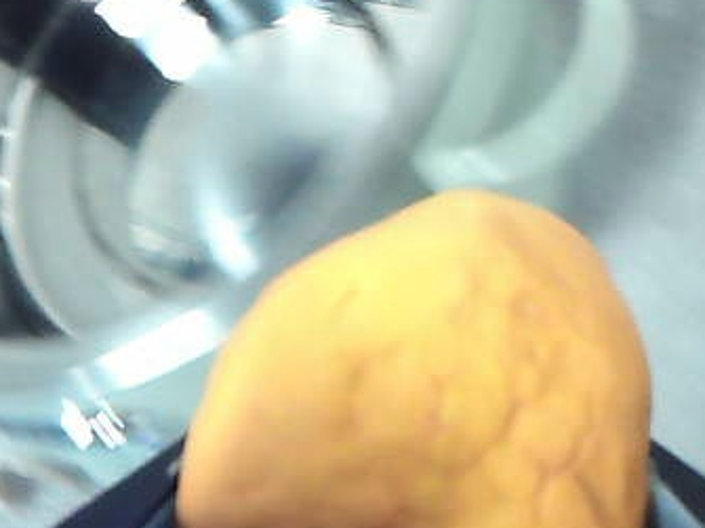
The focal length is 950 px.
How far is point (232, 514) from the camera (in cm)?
9.3
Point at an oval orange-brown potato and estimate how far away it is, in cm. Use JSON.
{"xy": [413, 489], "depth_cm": 8.9}
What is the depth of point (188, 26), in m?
0.382
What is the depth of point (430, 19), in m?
0.225
